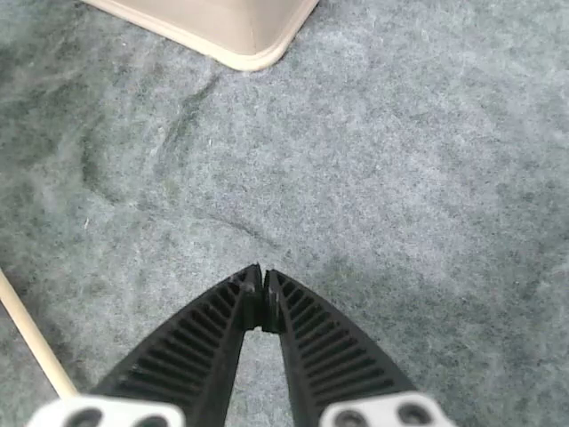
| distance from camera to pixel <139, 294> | 16.1cm |
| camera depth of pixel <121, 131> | 18.6cm |
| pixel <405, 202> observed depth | 17.0cm |
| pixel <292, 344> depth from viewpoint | 9.4cm |
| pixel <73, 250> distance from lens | 16.8cm |
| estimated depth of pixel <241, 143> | 18.2cm |
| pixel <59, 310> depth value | 16.1cm |
